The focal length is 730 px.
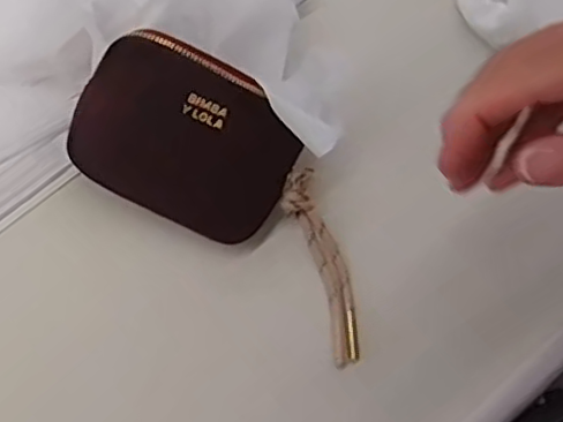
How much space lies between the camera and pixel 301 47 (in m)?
0.41

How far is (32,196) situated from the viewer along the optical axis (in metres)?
0.37

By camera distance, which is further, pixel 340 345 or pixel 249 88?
pixel 340 345

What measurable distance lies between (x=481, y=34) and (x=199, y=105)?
19.8 cm

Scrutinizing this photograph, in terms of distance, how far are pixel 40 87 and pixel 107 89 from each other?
2.01 inches

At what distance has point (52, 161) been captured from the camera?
37.4 centimetres

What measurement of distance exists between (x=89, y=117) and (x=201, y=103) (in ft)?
0.19

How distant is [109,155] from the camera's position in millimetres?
356

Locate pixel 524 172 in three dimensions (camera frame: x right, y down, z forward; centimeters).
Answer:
(8.7, -1.5, 28.4)

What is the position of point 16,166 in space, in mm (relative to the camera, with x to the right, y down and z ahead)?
(-139, -23, 371)

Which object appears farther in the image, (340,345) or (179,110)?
(340,345)

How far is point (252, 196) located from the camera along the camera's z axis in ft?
1.24

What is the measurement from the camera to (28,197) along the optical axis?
0.37m

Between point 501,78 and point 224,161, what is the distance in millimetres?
138

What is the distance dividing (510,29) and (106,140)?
246 millimetres

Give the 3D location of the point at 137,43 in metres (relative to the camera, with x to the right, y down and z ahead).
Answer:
(-0.067, -0.079, 0.333)

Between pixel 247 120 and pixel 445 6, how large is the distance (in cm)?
18.7

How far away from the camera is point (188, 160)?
36.0 centimetres

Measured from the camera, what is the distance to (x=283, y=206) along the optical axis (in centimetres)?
38.9

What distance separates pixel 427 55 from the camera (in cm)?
46.6
